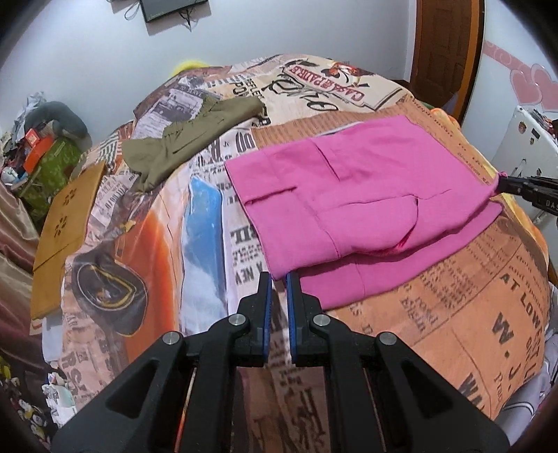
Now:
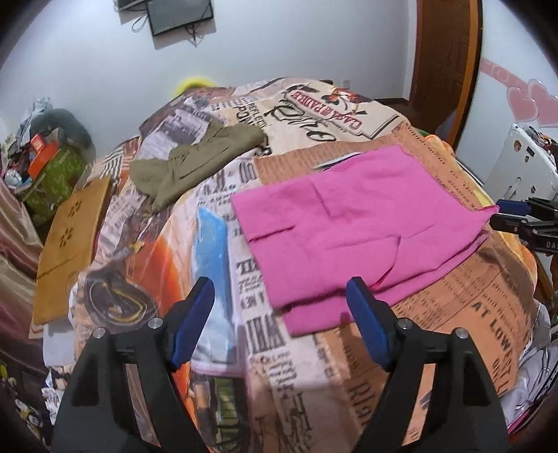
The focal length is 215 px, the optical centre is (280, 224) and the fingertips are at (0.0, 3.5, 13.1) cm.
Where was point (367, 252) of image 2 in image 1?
[384, 209]
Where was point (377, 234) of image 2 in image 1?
[392, 194]
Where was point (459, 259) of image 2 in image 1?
[480, 228]
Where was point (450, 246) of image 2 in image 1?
[469, 212]
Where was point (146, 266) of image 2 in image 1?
[136, 244]
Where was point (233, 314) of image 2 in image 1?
[226, 290]
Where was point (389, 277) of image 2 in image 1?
[412, 238]
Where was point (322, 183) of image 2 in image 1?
[326, 144]
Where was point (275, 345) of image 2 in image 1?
[277, 328]
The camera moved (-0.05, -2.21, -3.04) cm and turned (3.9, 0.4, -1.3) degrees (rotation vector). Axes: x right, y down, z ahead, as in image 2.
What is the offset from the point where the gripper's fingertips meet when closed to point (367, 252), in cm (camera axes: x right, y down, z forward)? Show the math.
Match in image 1: (384, 209)
Lens distortion: too large to triangulate
Depth ≈ 18.2 cm
Right of the camera ≈ 7.9 cm
Down from the camera ≈ 2.5 cm
From the fingertips = (right, down, depth) - fingertips = (7.9, 2.5, 18.2) - (0.0, 3.5, 13.1) = (7.9, -1.0, 5.1) cm
Is that point where the fingertips would close? no
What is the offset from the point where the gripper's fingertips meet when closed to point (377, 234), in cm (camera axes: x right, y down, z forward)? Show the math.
Match in image 1: (392, 194)
Lens distortion: too large to triangulate
Depth ≈ 21.9 cm
Right of the camera ≈ 10.7 cm
Down from the camera ≈ 1.1 cm
From the fingertips = (right, down, depth) - fingertips = (10.7, 1.1, 21.9) - (0.0, 3.5, 13.1) = (10.7, -2.4, 8.8) cm
Is that point where the fingertips would close? no
